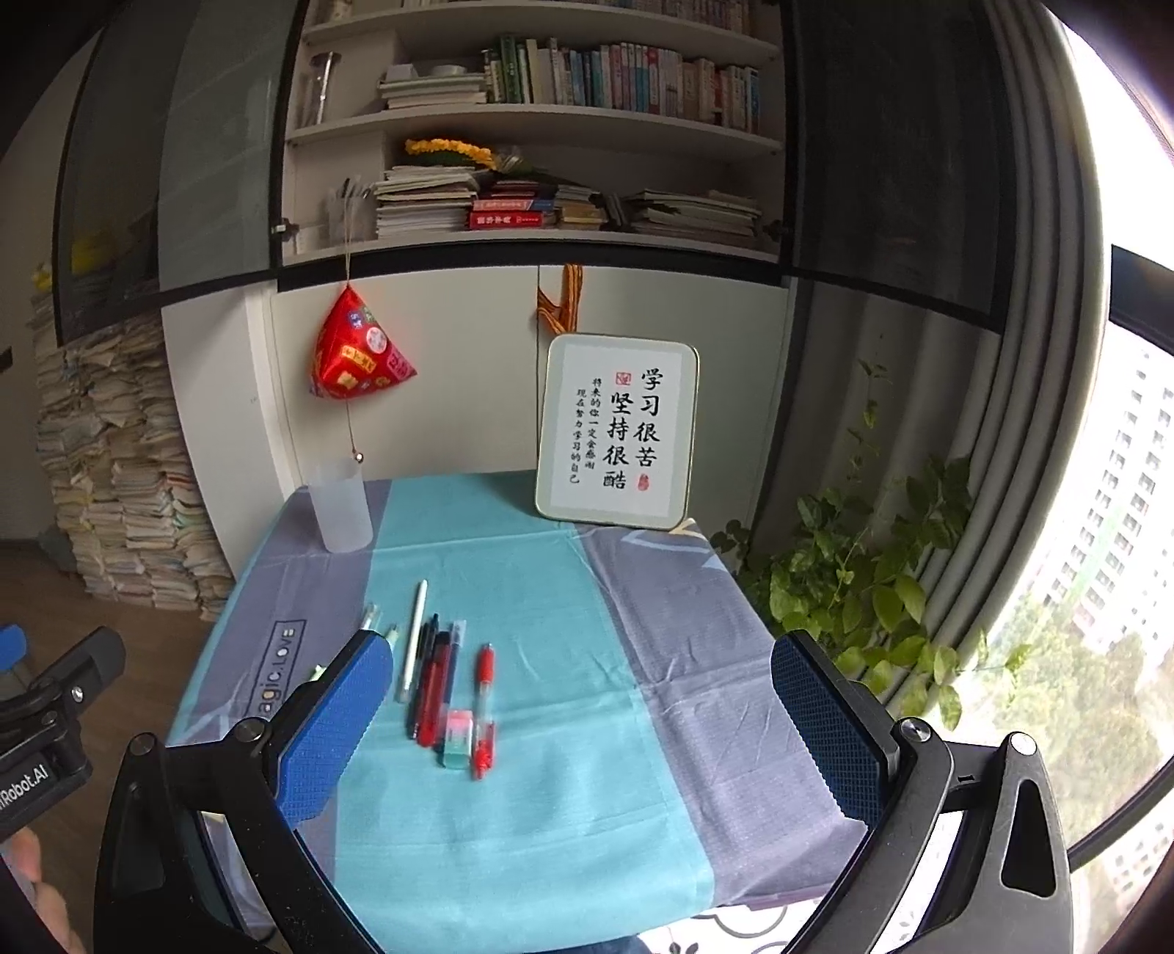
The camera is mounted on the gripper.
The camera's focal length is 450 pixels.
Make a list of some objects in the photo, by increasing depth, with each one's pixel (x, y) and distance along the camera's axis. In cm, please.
red pen: [484, 728], 31.6 cm
red pen: [433, 687], 34.1 cm
translucent plastic cup: [337, 492], 45.8 cm
paper stack: [409, 198], 65.8 cm
book: [520, 203], 67.6 cm
book: [478, 220], 67.9 cm
paper stack: [716, 216], 82.3 cm

